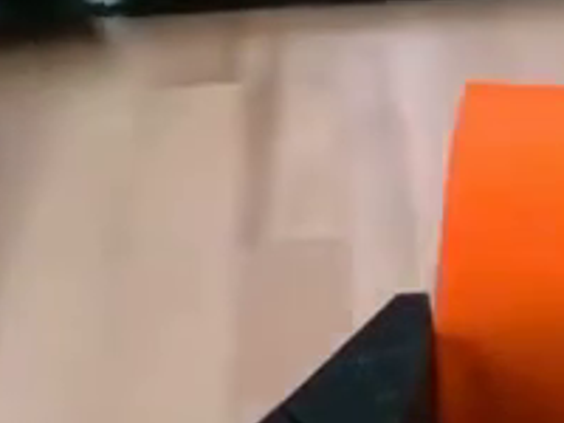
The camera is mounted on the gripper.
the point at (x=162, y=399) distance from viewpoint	37.4 cm.
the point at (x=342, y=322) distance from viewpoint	38.3 cm.
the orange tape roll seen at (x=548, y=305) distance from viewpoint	9.3 cm.
